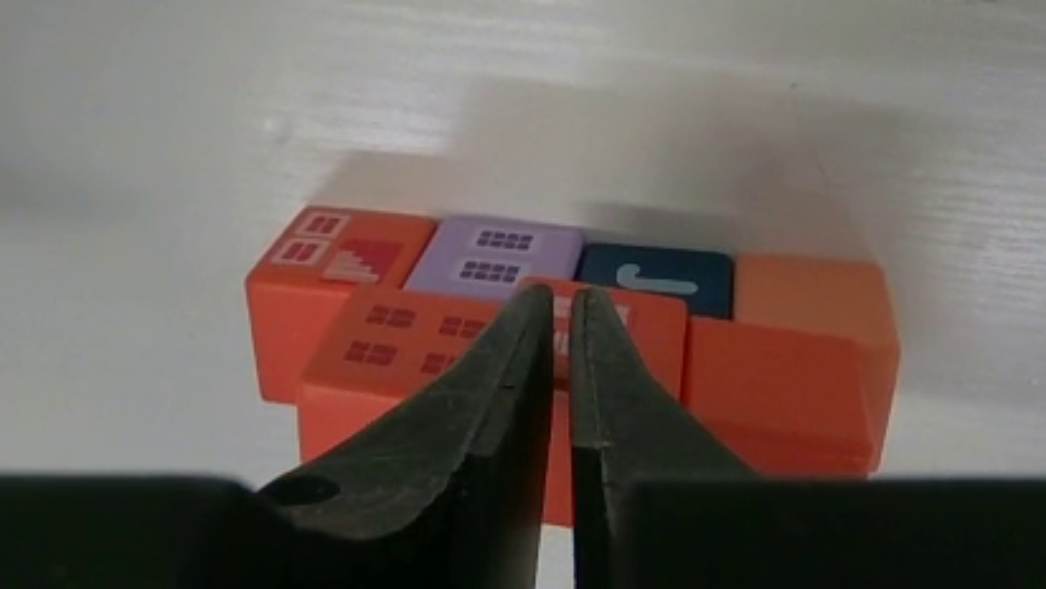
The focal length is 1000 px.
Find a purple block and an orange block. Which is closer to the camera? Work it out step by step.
Purple block: at (478, 257), depth ~ 19.2 cm
Orange block: at (783, 397), depth ~ 15.6 cm
Compare the depths: 15.6 < 19.2
Closer: orange block
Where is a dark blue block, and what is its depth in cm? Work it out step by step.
Position in the image: (696, 277)
Edges: (580, 269), (732, 286)
Size in pixels = sqrt((732 - 580)**2 + (286 - 269)**2) = 153 px
True size ~ 2.9 cm
Depth = focal length * true size / size in pixels = 1000 * 2.9 / 153 = 19.0 cm
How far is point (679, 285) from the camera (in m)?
0.189
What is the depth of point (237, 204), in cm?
21.3
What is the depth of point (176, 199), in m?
0.214
